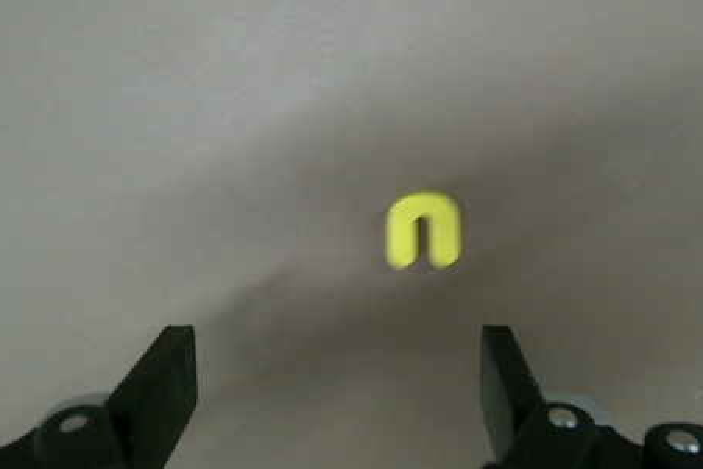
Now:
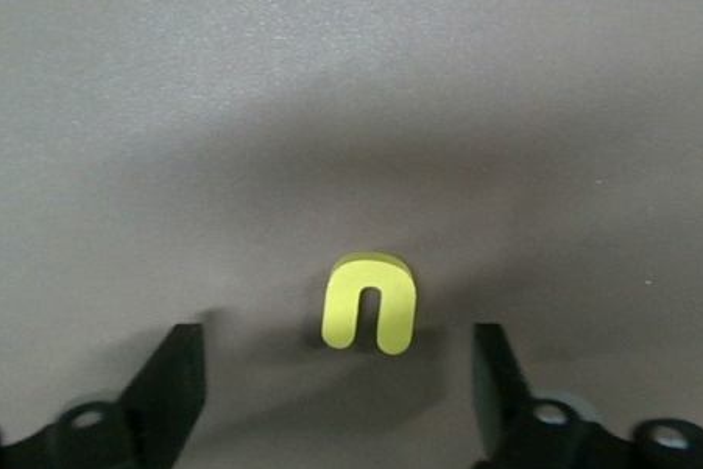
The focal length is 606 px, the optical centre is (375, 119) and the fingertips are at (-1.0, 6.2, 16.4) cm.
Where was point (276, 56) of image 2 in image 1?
[322, 59]
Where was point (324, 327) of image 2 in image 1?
[387, 253]
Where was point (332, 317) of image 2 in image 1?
[393, 243]
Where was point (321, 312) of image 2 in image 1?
[384, 242]
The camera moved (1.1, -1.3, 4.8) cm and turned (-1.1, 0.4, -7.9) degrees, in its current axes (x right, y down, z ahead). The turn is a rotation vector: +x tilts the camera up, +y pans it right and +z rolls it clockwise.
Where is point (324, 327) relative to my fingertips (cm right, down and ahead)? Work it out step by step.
Match in image 1: (387, 253)
Lens distortion: small
With the camera's turn undone = (387, 253) rotated by (1.1, -0.4, 7.9) degrees = (365, 241)
Shift in y = 241 − 327 = -86 px
Pixels from centre = 241 − 119 = 122 px
Depth = (focal length × move down − pixels from centre × move ahead) / shift = (606 × (-1.3) − 122 × 4.8) / (-86) = (-787.8 − 585.6) / (-86) = -1373.4 / (-86) = 16.0 cm
Right of the camera = (x − centre x) × depth / focal length = (324 − 375) × 16.0 / 606 = -1.3 cm
Down from the camera = (y − centre y) × depth / focal length = (327 − 119) × 16.0 / 606 = 5.5 cm
Offset = (right, down, depth) − fingertips = (-1.3, 5.5, 16.0) − (-1.0, 6.2, 16.4) = (-0.3, -0.7, -0.4) cm
Between the fingers? yes
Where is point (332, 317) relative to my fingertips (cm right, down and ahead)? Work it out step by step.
Match in image 1: (393, 243)
Lens distortion: small
With the camera's turn undone = (393, 243) rotated by (1.1, -0.4, 7.9) degrees = (372, 232)
Shift in y = 232 − 317 = -85 px
Pixels from centre = 232 − 119 = 113 px
Depth = (focal length × move down − pixels from centre × move ahead) / shift = (606 × (-1.3) − 113 × 4.8) / (-85) = (-787.8 − 542.4) / (-85) = -1330.2 / (-85) = 15.6 cm
Right of the camera = (x − centre x) × depth / focal length = (332 − 375) × 15.6 / 606 = -1.1 cm
Down from the camera = (y − centre y) × depth / focal length = (317 − 119) × 15.6 / 606 = 5.1 cm
Offset = (right, down, depth) − fingertips = (-1.1, 5.1, 15.6) − (-1.0, 6.2, 16.4) = (-0.1, -1.1, -0.8) cm
Between the fingers? maybe
